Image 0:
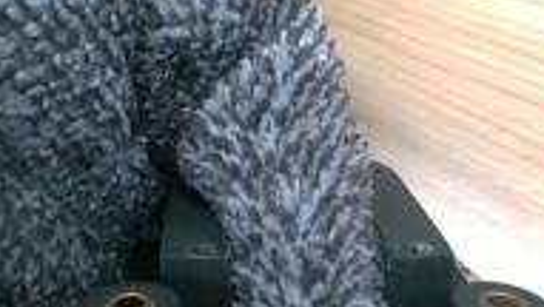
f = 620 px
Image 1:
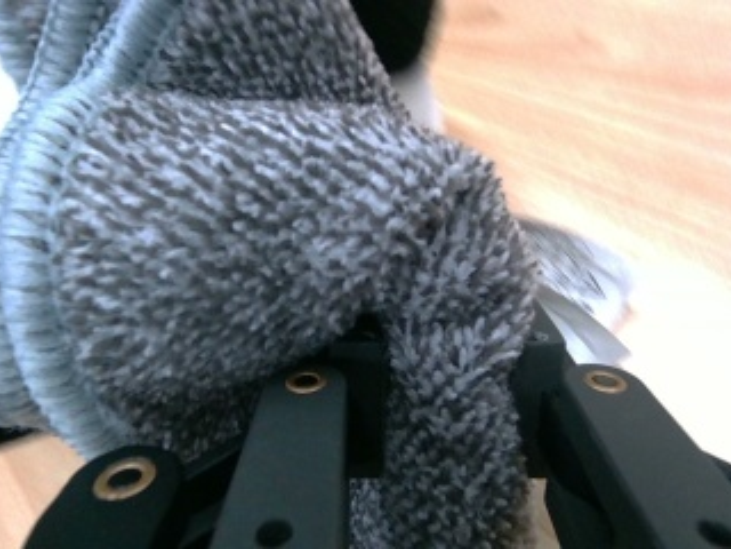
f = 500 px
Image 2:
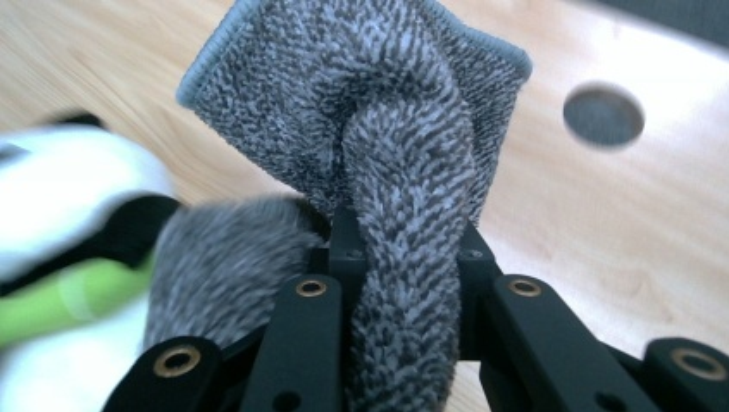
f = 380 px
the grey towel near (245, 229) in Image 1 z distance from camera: 6.6 cm
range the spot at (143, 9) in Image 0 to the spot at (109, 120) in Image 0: 1.7 cm
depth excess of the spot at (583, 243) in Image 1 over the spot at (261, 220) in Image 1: 7.2 cm
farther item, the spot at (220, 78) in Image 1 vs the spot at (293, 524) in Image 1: the spot at (220, 78) in Image 1
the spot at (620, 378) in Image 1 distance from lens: 7.2 cm
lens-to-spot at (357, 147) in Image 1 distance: 6.9 cm
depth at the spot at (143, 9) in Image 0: 8.9 cm
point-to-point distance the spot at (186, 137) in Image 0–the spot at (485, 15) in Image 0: 10.9 cm
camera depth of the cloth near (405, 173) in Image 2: 8.2 cm
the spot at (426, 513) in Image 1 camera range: 7.2 cm
